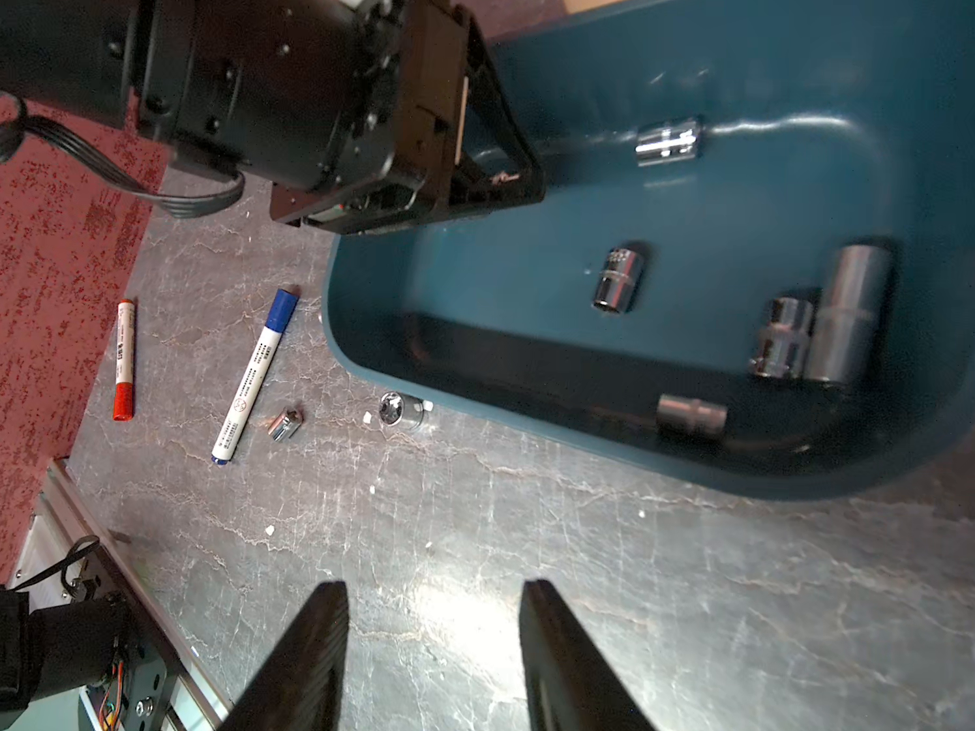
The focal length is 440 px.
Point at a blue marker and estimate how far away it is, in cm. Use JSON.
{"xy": [284, 302], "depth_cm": 36.0}
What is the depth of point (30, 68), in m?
0.106
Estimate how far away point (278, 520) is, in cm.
32.4
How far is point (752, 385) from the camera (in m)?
0.180
